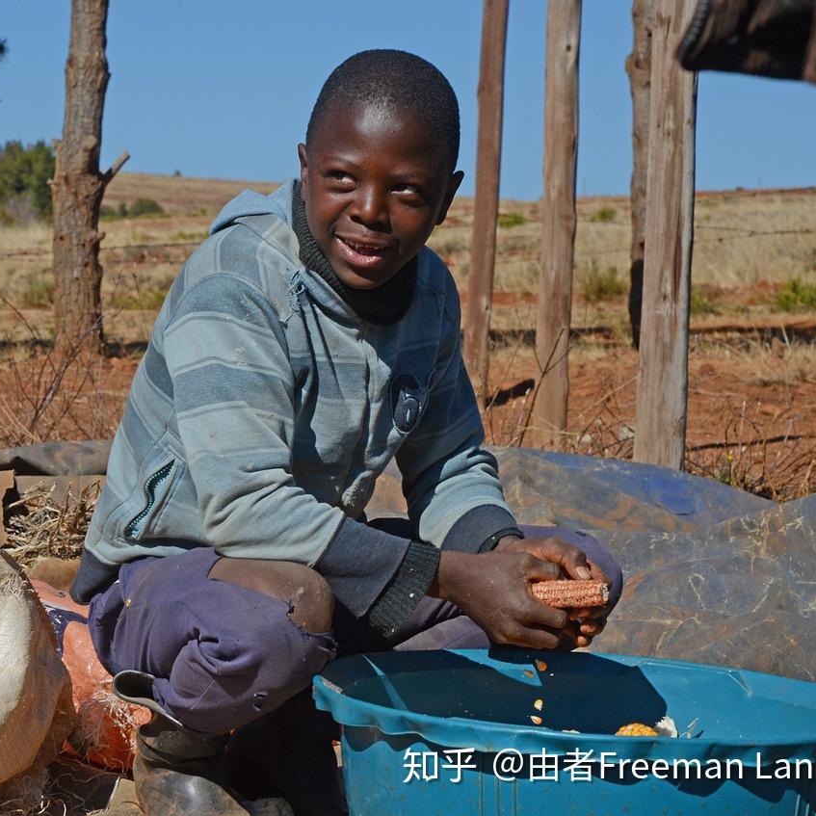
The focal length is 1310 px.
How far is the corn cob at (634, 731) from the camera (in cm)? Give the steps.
Opposite edges: (616, 732), (659, 733)
Actual size ≈ 6.5 cm
Apparent size = √((659 − 616)² + (733 − 732)²) = 43 px
Distance = focal length × actual size / apparent size = 1310 × 6.5 / 43 = 198.0 cm
